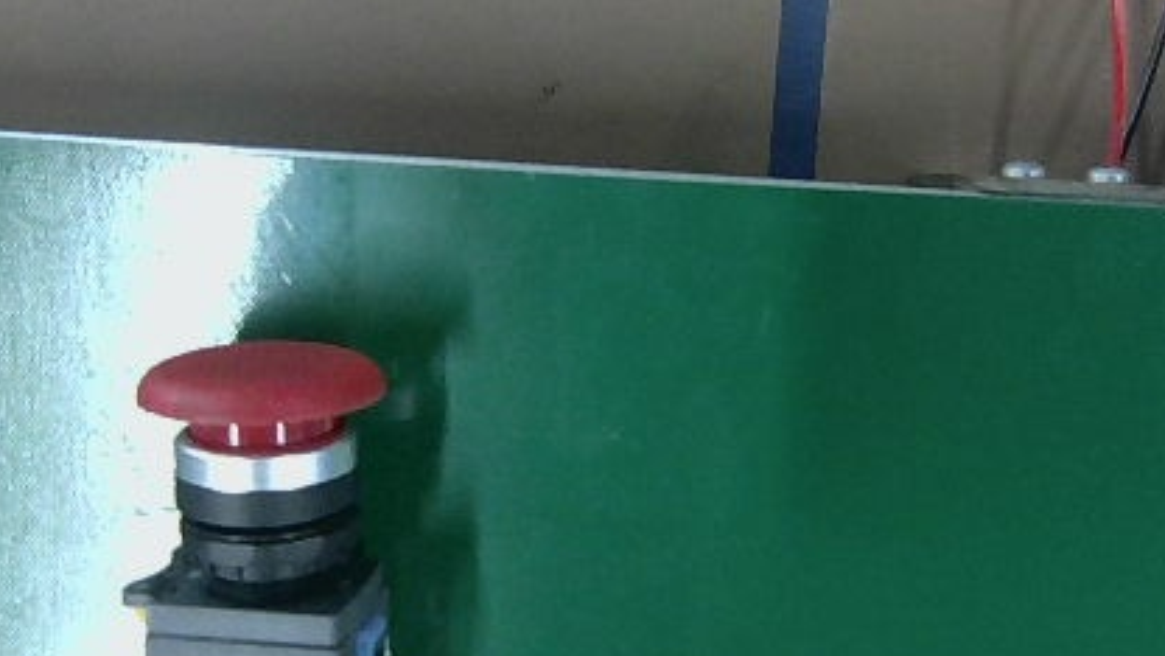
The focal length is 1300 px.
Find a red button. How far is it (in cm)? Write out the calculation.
Position in the image: (270, 396)
Edge pixels: (138, 396), (382, 396)
Apparent size = 382 − 138 = 244 px
Actual size ≈ 3.7 cm
Depth = focal length × actual size ÷ apparent size = 1300 × 3.7 ÷ 244 = 19.7 cm
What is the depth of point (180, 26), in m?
0.296
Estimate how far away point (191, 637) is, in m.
0.206
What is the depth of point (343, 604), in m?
0.209
